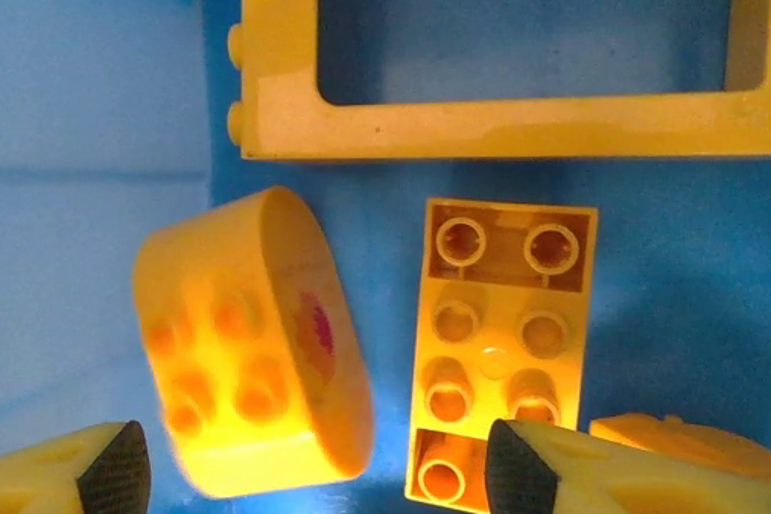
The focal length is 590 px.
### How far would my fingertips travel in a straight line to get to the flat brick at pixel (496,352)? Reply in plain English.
roughly 0.041 m

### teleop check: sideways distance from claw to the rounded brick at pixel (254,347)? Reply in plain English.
Estimate: 0.011 m left.

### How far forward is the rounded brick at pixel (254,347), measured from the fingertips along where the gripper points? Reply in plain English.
Looks like 0.019 m.

